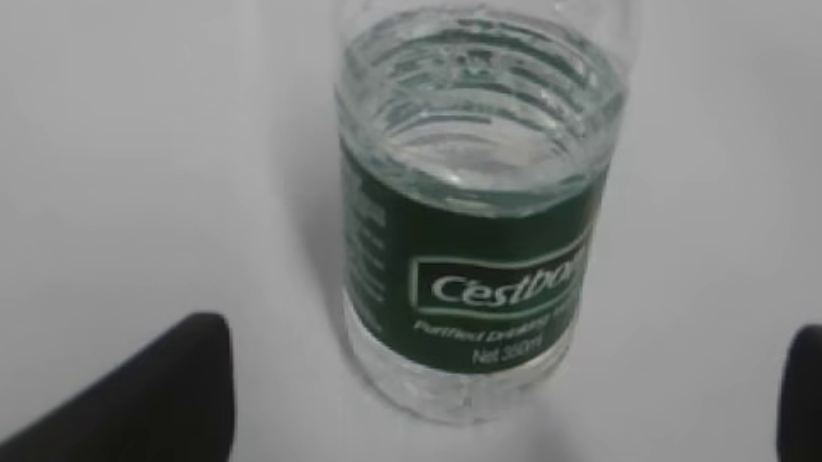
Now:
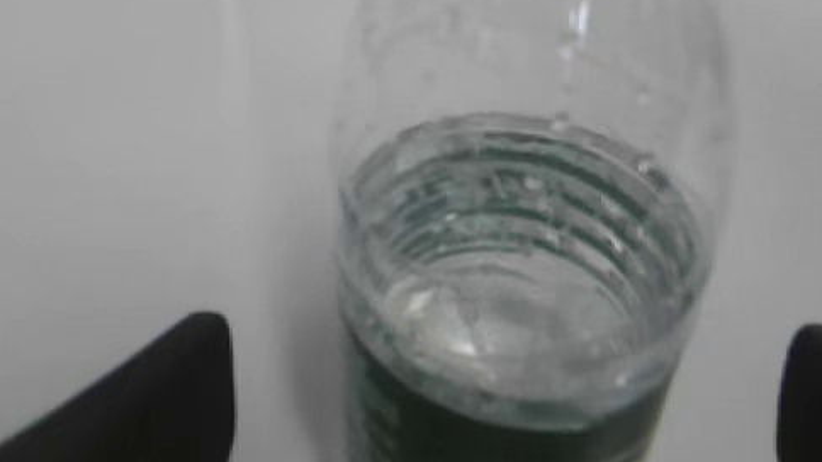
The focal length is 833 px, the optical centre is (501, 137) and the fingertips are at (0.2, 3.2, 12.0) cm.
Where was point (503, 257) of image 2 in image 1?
[475, 124]
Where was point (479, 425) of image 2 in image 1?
[445, 213]
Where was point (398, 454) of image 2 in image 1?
[385, 252]
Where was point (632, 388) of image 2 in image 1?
[564, 188]
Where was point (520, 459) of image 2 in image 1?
[477, 244]
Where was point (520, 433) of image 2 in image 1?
[477, 219]
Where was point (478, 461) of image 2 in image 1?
[445, 248]
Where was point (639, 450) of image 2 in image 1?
[572, 251]
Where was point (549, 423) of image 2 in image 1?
[499, 211]
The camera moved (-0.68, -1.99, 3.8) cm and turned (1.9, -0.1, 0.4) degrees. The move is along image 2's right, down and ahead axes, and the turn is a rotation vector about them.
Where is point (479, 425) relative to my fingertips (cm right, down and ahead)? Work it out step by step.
In image 1: (445, 213)
Lens distortion: small
With the camera's turn undone = (445, 213) rotated by (-1.9, 0.1, -0.4) degrees = (447, 241)
Shift in y = 241 − 425 = -184 px
Pixels from centre = 241 − 137 = 104 px
Depth = (focal length × move down − pixels from centre × move ahead) ÷ shift = (833 × (-1.99) − 104 × 3.8) ÷ (-184) = (-1657.67 − 395.2) ÷ (-184) = -2052.87 ÷ (-184) = 11.2 cm
Right of the camera = (x − centre x) × depth ÷ focal length = (479 − 501) × 11.2 ÷ 833 = -0.3 cm
Down from the camera = (y − centre y) × depth ÷ focal length = (425 − 137) × 11.2 ÷ 833 = 3.9 cm
Offset = (right, down, depth) − fingertips = (-0.3, 3.9, 11.2) − (0.2, 3.2, 12.0) = (-0.5, 0.7, -0.8) cm
Between the fingers? yes
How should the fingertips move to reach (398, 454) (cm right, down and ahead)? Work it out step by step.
In image 1: (385, 252)
Lens distortion: small
With the camera's turn undone = (385, 252) rotated by (-1.9, 0.1, -0.4) degrees = (387, 281)
Shift in y = 281 − 454 = -173 px
Pixels from centre = 281 − 137 = 144 px
Depth = (focal length × move down − pixels from centre × move ahead) ÷ shift = (833 × (-1.99) − 144 × 3.8) ÷ (-173) = (-1657.67 − 547.2) ÷ (-173) = -2204.87 ÷ (-173) = 12.7 cm
Right of the camera = (x − centre x) × depth ÷ focal length = (398 − 501) × 12.7 ÷ 833 = -1.6 cm
Down from the camera = (y − centre y) × depth ÷ focal length = (454 − 137) × 12.7 ÷ 833 = 4.8 cm
Offset = (right, down, depth) − fingertips = (-1.6, 4.8, 12.7) − (0.2, 3.2, 12.0) = (-1.8, 1.6, 0.7) cm
Between the fingers? no
